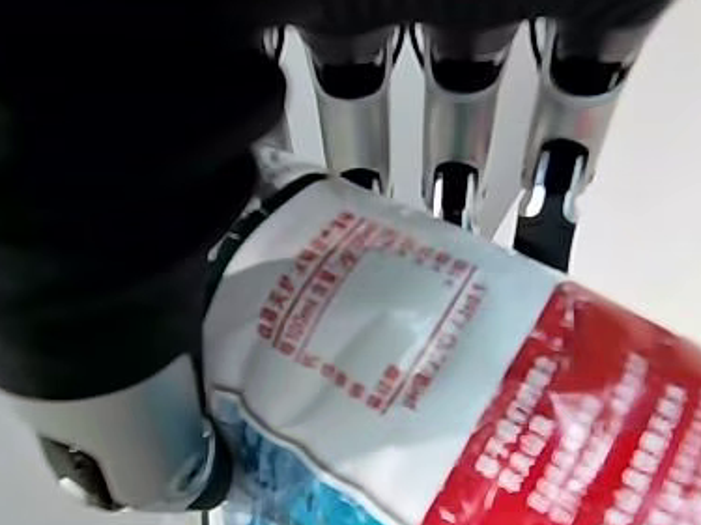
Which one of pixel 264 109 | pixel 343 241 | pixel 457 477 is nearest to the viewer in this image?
pixel 264 109

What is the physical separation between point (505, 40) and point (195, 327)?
76mm

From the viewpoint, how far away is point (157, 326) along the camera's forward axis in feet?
0.220

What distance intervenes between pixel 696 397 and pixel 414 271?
0.045 metres

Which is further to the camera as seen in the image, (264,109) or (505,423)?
(505,423)

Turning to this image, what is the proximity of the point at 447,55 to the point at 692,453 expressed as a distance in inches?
3.27

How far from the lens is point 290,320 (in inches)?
3.78

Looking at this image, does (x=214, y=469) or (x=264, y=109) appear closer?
(x=264, y=109)

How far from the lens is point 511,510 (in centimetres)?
7.8

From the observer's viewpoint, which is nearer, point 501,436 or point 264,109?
point 264,109

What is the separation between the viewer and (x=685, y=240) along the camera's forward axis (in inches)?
12.46

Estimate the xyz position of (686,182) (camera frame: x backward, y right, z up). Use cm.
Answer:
(-33.5, 18.3, 4.3)

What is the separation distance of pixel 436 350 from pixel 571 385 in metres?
0.020

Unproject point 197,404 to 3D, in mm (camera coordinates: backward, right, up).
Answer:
(-86, -23, -21)

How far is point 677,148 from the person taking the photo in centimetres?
35.5

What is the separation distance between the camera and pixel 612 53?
10.6cm

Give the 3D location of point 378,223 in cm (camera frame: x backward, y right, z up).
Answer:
(-10.3, 0.5, 0.7)

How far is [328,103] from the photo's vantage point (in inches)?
4.79

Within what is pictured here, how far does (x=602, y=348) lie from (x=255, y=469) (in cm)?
5.7

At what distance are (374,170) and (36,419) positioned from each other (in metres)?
0.096

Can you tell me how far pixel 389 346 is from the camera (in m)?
0.091

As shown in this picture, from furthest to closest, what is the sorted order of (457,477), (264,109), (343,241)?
(343,241) > (457,477) > (264,109)

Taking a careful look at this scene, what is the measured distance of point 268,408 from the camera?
92mm
